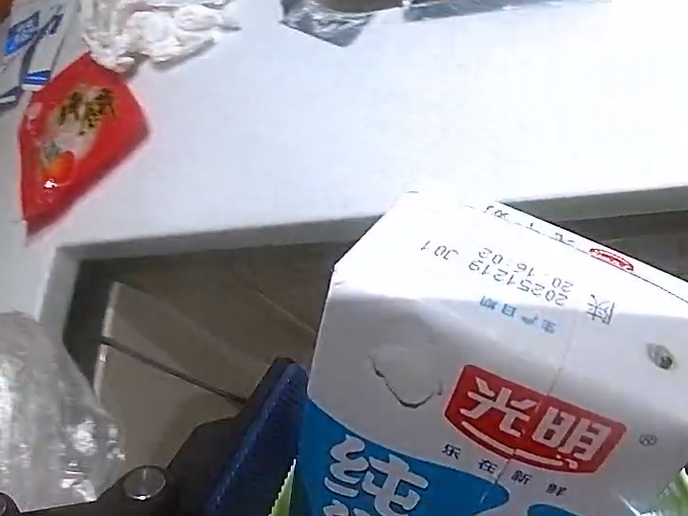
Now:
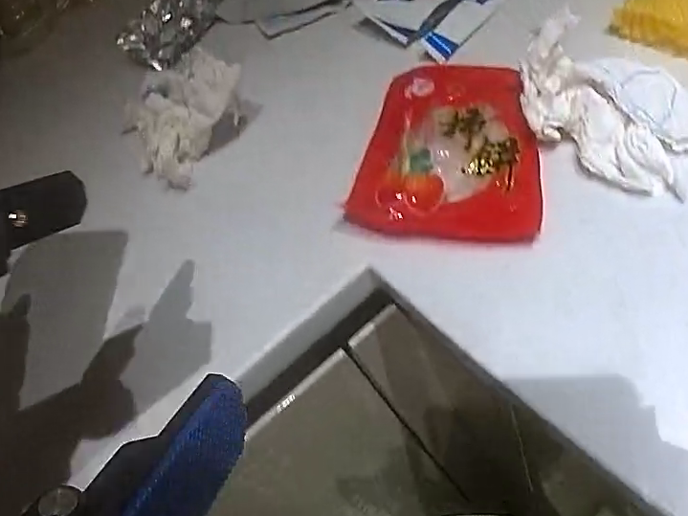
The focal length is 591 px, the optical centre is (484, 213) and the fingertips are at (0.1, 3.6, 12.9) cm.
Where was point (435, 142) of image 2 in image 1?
[57, 134]
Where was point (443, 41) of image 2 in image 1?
[38, 75]
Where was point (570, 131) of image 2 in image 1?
[138, 50]
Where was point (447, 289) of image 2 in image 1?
[110, 211]
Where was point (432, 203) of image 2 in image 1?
[71, 169]
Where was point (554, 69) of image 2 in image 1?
[108, 22]
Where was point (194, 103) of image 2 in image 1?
out of view
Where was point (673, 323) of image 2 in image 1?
[273, 97]
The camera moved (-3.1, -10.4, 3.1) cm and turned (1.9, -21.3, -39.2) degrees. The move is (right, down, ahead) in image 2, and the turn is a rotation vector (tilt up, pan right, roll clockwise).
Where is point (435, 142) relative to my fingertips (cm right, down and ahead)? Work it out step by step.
Same point in image 1: (57, 134)
Lens distortion: too large to triangulate
Depth by eye ≈ 28.8 cm
Right of the camera = (x - centre x) · depth / focal length = (435 - 484) · 28.8 / 591 = -2.4 cm
Down from the camera = (y - centre y) · depth / focal length = (142 - 213) · 28.8 / 591 = -3.5 cm
Offset = (right, down, depth) - fingertips = (-2.4, -3.5, 28.8) - (0.1, 3.6, 12.9) = (-2.5, -7.1, 15.9) cm
Between the fingers? no
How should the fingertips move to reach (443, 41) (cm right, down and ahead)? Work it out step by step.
Same point in image 1: (38, 75)
Lens distortion: too large to triangulate
Depth by eye ≈ 34.4 cm
Right of the camera ≈ -2.5 cm
Down from the camera ≈ -10.3 cm
Offset = (right, down, depth) - fingertips = (-2.5, -10.3, 34.4) - (0.1, 3.6, 12.9) = (-2.6, -13.9, 21.5) cm
Between the fingers? no
